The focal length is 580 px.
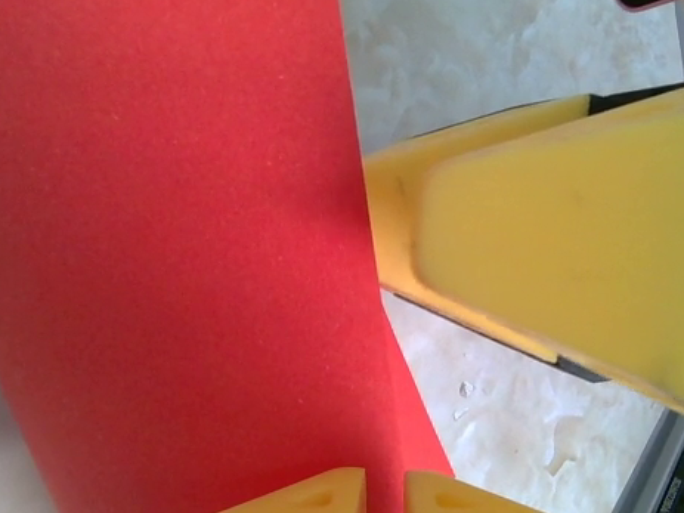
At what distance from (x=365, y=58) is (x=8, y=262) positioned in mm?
144

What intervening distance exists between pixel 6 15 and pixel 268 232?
1.79 inches

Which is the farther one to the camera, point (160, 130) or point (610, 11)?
point (610, 11)

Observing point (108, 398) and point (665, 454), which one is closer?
point (108, 398)

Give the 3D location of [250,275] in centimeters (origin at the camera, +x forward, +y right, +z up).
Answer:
(9.2, -1.4, -0.3)

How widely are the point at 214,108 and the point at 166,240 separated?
0.068 ft

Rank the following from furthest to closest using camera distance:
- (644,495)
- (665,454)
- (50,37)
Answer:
(665,454)
(644,495)
(50,37)

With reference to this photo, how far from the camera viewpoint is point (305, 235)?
93 mm

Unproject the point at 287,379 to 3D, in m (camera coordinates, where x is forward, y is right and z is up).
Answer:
(0.094, -0.009, -0.020)

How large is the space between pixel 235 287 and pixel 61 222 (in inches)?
1.06

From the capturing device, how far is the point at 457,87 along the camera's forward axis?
242 millimetres

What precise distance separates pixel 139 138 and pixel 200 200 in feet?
0.040

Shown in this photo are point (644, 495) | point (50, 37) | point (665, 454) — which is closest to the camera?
point (50, 37)

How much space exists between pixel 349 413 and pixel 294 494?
1.9 centimetres

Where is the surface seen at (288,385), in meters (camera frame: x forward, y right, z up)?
(0.094, -0.009, -0.021)

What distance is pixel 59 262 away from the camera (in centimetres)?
9.0

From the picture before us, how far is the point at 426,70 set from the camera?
228mm

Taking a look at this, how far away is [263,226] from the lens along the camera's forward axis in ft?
0.300

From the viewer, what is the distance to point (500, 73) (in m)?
0.268

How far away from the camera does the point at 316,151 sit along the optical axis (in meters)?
0.091

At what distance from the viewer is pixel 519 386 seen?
0.263m

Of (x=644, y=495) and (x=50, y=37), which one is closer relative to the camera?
(x=50, y=37)

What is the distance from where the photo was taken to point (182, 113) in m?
0.087
